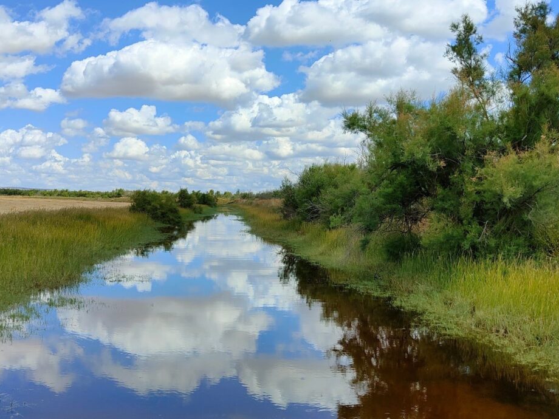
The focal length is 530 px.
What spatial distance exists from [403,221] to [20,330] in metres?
9.76

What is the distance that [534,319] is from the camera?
336 inches

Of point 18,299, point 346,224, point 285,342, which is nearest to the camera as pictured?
point 285,342

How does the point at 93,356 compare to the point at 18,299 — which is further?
the point at 18,299

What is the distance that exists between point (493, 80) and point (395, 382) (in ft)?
39.1

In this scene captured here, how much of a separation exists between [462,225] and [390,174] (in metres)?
2.32

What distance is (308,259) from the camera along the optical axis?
20657 millimetres

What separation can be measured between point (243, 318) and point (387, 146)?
579 cm

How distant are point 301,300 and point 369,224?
288 cm

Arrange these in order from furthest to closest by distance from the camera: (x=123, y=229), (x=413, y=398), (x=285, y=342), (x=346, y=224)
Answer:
(x=123, y=229) > (x=346, y=224) > (x=285, y=342) > (x=413, y=398)

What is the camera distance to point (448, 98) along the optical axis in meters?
13.7

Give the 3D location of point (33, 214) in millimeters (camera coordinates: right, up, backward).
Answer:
(-12300, -263, -26143)

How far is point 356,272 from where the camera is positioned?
1626cm

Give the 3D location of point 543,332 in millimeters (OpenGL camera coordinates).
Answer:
(3952, -1847, -8090)

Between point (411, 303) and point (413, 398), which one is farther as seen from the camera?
point (411, 303)

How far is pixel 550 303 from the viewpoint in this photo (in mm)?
8479

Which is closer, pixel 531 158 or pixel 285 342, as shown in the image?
pixel 285 342

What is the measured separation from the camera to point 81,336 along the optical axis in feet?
28.8

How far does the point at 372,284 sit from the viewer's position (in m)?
14.2

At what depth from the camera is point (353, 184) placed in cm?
1738

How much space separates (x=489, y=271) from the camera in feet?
34.3

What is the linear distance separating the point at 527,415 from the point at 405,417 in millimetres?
1314

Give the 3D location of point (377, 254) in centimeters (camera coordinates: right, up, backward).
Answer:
(290, -133, -1592)
